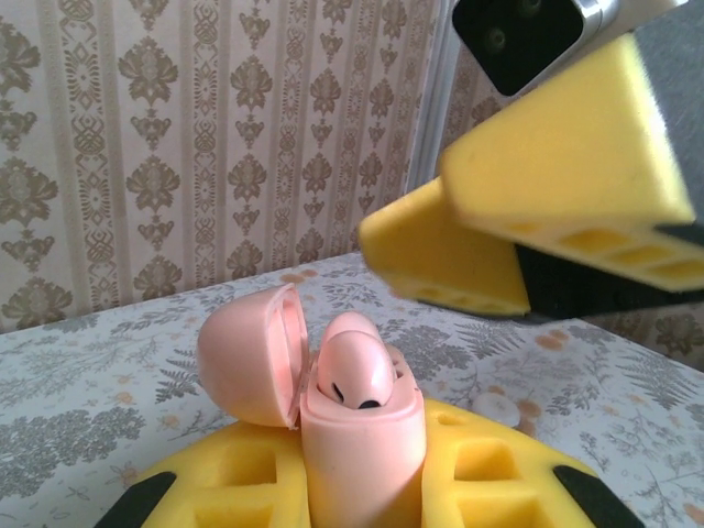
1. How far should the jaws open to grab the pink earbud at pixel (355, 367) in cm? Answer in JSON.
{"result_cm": 1.2}
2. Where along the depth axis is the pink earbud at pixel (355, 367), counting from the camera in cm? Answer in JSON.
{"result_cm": 6.7}
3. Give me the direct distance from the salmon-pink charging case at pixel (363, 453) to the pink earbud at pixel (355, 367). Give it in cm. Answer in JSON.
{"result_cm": 1.2}
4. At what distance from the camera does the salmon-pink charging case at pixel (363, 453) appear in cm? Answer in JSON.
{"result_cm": 6.1}
